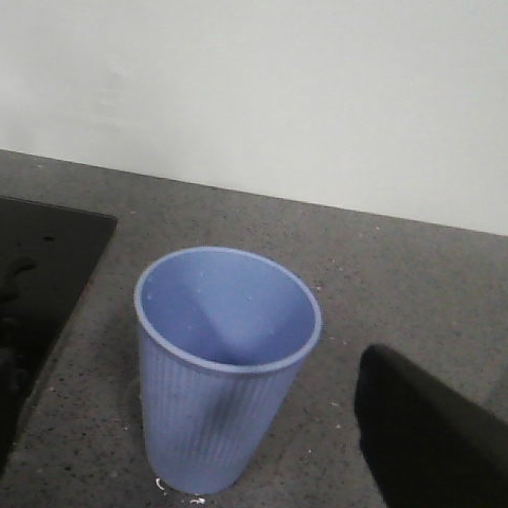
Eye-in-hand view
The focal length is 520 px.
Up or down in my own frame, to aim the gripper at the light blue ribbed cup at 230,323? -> Down.
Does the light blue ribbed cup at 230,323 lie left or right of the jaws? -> right
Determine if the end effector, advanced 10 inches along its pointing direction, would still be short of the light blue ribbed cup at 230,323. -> No.
